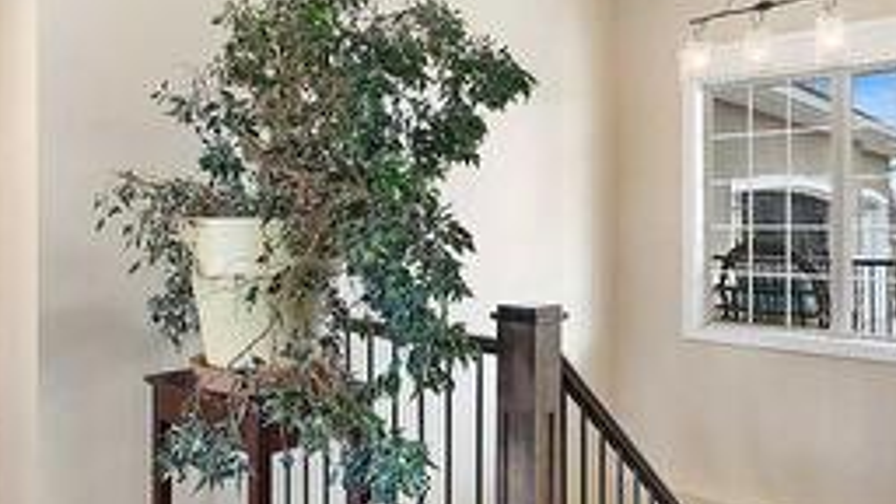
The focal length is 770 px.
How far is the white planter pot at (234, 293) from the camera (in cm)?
172.9
